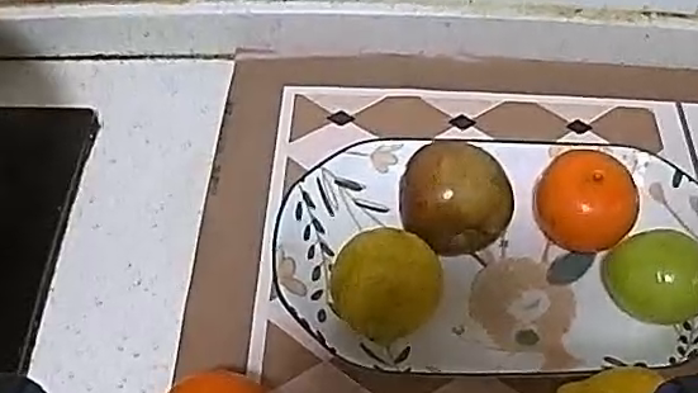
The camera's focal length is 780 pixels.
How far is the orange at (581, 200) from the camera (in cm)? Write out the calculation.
True size ≈ 6.3 cm
Edges: (533, 200), (639, 200)
Size in the image = 639 − 533 = 106 px
Distance from the camera = focal length × true size / size in the image = 780 × 6.3 / 106 = 46.4 cm
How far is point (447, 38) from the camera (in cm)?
55.8
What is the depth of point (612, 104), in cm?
54.4
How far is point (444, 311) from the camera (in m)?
0.434
